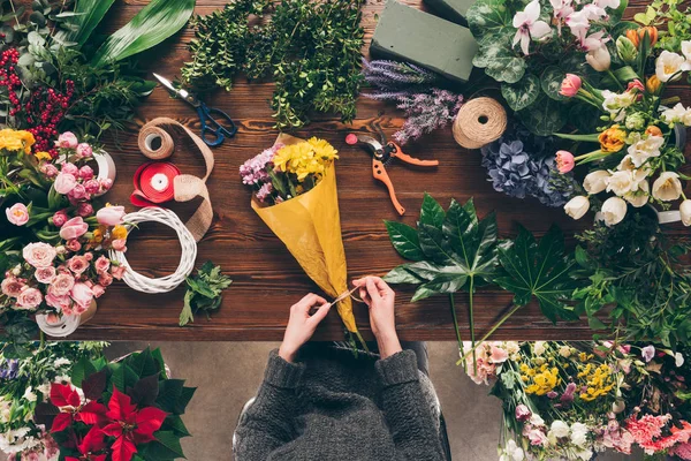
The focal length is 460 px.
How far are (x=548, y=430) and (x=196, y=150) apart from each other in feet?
4.82

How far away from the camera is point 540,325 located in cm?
140

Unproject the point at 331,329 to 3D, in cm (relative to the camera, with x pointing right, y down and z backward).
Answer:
(-4, 30, -141)

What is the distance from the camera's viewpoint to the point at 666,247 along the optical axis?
1219 millimetres

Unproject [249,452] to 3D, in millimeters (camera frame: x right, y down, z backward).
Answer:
(-265, 612, -1271)

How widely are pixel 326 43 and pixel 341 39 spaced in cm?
5

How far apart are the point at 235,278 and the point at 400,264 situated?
511 mm

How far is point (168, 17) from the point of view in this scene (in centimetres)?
140

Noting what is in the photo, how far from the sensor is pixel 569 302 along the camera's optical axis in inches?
53.4

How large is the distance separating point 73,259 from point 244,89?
693 mm

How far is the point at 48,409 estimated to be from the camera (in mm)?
1279

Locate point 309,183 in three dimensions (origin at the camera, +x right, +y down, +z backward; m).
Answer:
(-0.10, -0.13, -1.30)

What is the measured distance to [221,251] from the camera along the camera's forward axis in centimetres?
143

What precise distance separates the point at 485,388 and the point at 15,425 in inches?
74.0

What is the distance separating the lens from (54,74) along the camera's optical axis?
4.45ft

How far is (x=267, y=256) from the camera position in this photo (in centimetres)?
143

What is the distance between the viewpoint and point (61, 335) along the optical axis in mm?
1360

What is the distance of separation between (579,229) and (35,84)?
167 cm
